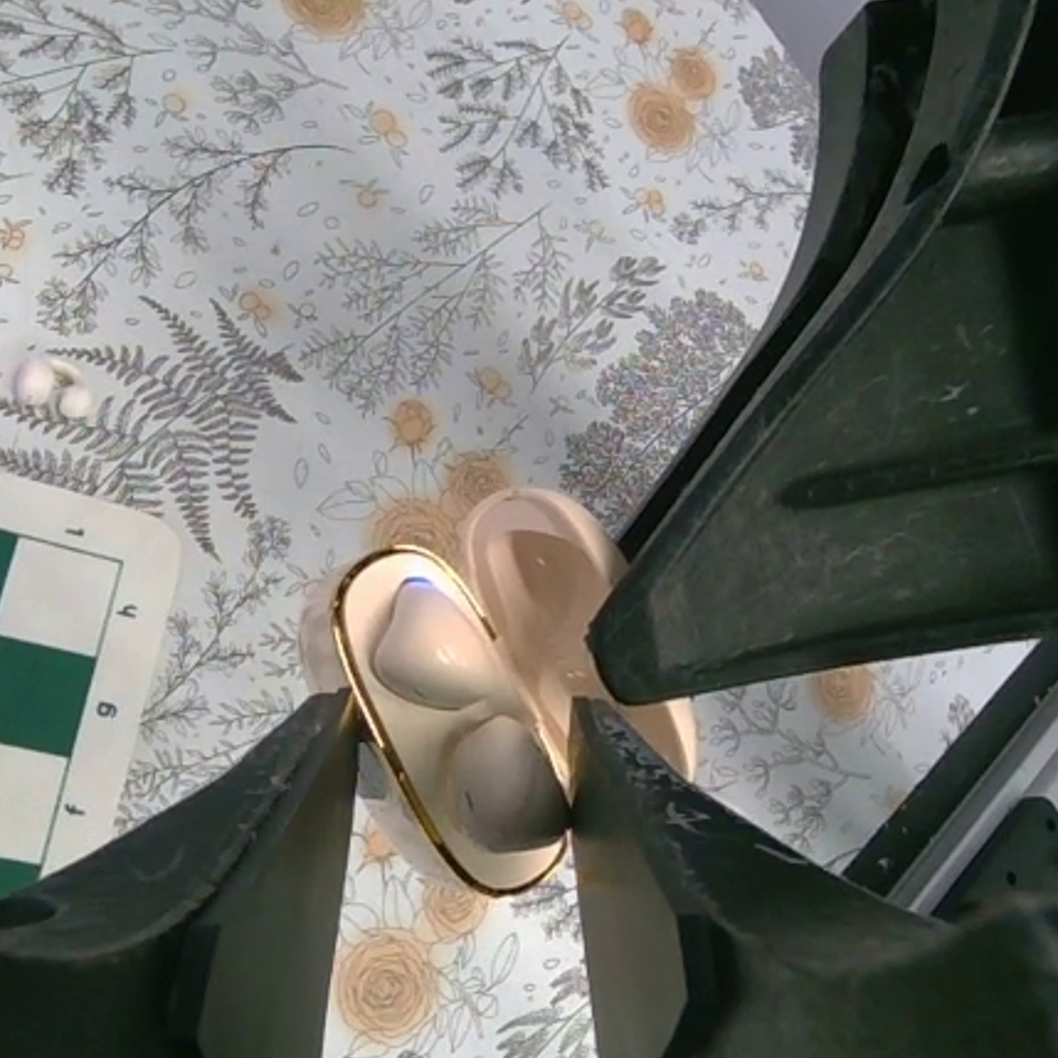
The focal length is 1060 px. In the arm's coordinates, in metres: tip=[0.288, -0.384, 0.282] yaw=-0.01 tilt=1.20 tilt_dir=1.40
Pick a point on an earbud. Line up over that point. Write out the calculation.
Earbud: at (435, 662)
Spot straight below the gripper: (458, 719)
Gap right in the image ~ -0.008 m
Gap up in the image ~ 0.005 m
Image right, in the arm's axes = (cos(yaw), sin(yaw)) = (cos(-0.01), sin(-0.01)) = (1.000, -0.010)
Image up, in the arm's axes = (-sin(yaw), cos(yaw)) = (0.010, 1.000)
Move = gap right * image right + gap up * image up = -0.008 * (1.000, -0.010) + 0.005 * (0.010, 1.000) = (-0.008, 0.005) m
Target = tip + move = (0.288, -0.384) + (-0.008, 0.005) = (0.280, -0.379) m
Distance to move = sqrt((-0.008)**2 + 0.005**2) = 0.009 m
Already lined up (within 0.02 m)? 0.009 < 0.02, so yes
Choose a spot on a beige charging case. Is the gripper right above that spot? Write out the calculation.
Beige charging case: at (531, 585)
Spot straight below the gripper: (458, 719)
Gap right in the image ~ 0.009 m
Gap up in the image ~ 0.019 m
Image right, in the arm's axes = (cos(yaw), sin(yaw)) = (cos(-0.01), sin(-0.01)) = (1.000, -0.010)
Image up, in the arm's axes = (-sin(yaw), cos(yaw)) = (0.010, 1.000)
Move = gap right * image right + gap up * image up = 0.009 * (1.000, -0.010) + 0.019 * (0.010, 1.000) = (0.009, 0.019) m
Target = tip + move = (0.288, -0.384) + (0.009, 0.019) = (0.297, -0.365) m
Distance to move = sqrt(0.009**2 + 0.019**2) = 0.021 m
Lined up (within 0.02 m)? 0.021 >= 0.02, so no
